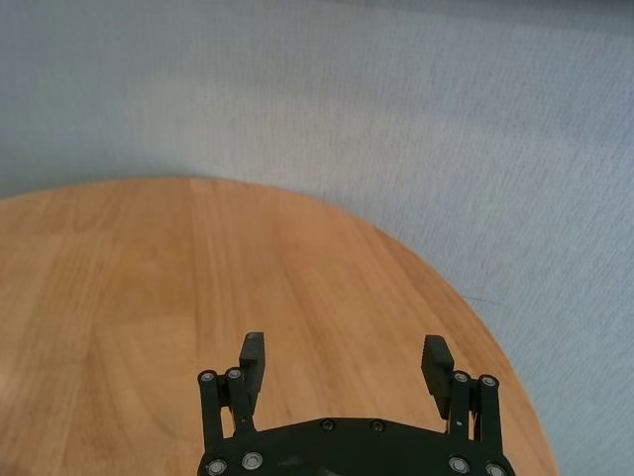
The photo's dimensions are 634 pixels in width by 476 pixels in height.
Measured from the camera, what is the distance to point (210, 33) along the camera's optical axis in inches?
16.06

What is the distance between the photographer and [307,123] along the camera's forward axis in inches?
17.34

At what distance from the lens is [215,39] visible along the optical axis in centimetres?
41.0

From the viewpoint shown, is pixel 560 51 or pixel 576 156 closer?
pixel 560 51

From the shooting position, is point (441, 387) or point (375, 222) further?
point (375, 222)

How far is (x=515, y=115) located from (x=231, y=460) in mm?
405

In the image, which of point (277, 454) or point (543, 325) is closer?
point (277, 454)

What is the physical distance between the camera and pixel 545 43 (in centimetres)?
34.9

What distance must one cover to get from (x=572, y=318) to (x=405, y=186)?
0.287m

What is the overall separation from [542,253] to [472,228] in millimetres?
89

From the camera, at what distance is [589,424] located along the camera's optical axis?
609 millimetres

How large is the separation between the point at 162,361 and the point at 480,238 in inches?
14.76

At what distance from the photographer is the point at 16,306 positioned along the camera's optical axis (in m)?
0.308

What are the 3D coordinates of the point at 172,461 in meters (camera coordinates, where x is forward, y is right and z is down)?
(0.224, -0.083, 0.128)

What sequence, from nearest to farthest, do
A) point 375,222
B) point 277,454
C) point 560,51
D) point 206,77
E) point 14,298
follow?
point 277,454
point 14,298
point 560,51
point 206,77
point 375,222

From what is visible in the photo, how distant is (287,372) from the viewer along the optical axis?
278mm

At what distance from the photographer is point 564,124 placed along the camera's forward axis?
382 millimetres

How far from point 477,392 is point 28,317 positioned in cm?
32.4

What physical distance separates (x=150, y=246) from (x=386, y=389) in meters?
0.258

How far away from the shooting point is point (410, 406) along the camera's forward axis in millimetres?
263

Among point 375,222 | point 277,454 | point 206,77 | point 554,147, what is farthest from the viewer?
point 375,222

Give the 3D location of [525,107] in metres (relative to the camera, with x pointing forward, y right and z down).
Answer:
(0.382, 0.205, -0.131)

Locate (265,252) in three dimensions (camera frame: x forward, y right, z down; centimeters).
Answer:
(38.7, -5.0, 1.2)
